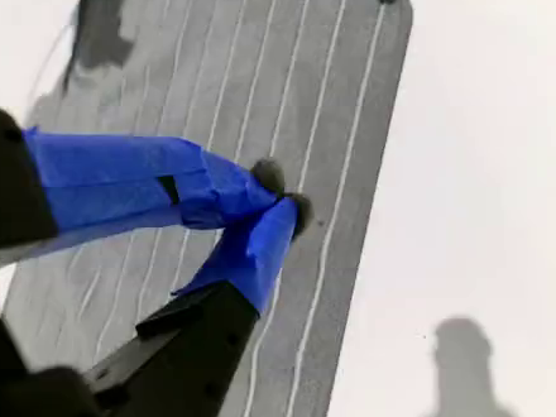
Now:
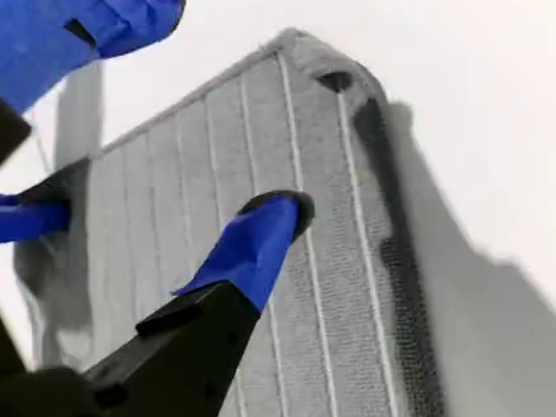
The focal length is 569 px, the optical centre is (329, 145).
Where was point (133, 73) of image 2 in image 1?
out of view
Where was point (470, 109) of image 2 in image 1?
[423, 3]
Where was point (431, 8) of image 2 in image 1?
out of view
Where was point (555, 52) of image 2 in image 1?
out of view
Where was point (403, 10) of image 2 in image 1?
out of view
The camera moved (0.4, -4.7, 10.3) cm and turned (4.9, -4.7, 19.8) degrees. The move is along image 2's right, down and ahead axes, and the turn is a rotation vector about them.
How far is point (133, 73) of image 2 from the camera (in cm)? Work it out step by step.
Match in image 1: out of view, so can't triangulate
Depth by eye ≈ 31.4 cm
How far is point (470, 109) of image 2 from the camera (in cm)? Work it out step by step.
Match in image 1: (423, 3)
Lens distortion: small
Corrected for the turn = (423, 3) rotated by (-4.9, 4.7, -19.8) degrees = (423, 20)
Disparity in y = 20 − 109 = -89 px
Pixels from centre = 20 − 145 = -125 px
Depth = (focal length × move down − pixels from centre × move ahead) ÷ disparity = (569 × (-4.7) − (-125) × 10.3) ÷ (-89) = (-2674.3 − (-1287.5)) ÷ (-89) = -1386.8 ÷ (-89) = 15.6 cm
